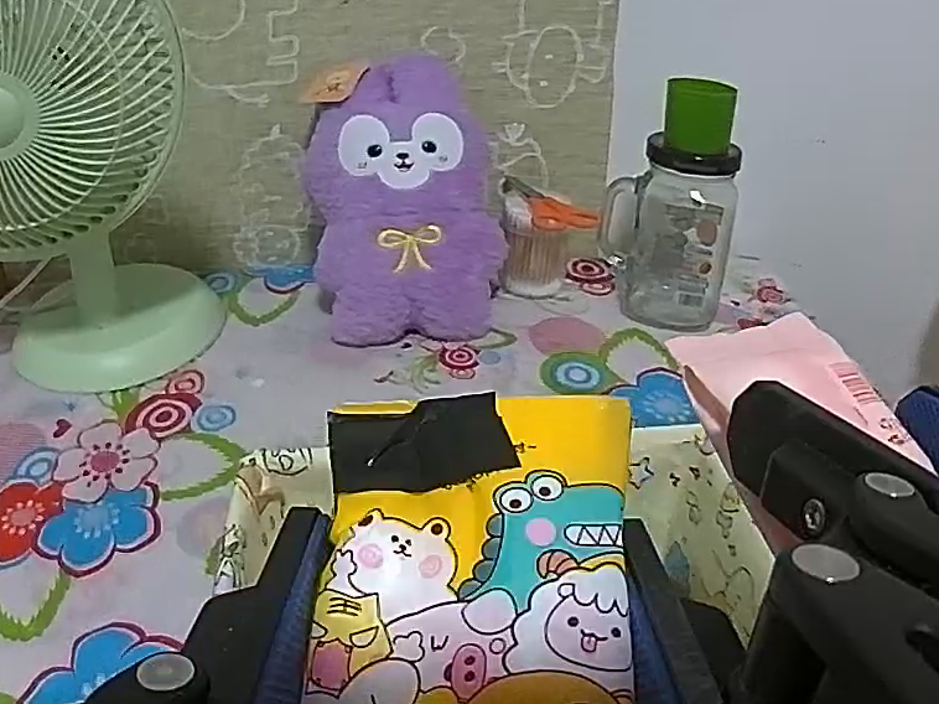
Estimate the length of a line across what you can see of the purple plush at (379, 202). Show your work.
Real size ≈ 12.3 cm
Endpoints: (319, 209), (487, 191)
Size in the image = √((487 − 319)² + (209 − 191)²) = 169 px
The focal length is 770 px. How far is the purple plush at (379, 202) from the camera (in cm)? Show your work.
Depth = focal length × real size ÷ size in the image = 770 × 12.3 ÷ 169 = 56.0 cm
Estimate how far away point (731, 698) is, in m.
0.066
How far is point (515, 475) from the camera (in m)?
0.112
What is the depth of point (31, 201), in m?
0.384
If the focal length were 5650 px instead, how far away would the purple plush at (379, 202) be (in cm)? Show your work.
Depth = focal length × real size ÷ size in the image = 5650 × 12.3 ÷ 169 = 411.2 cm
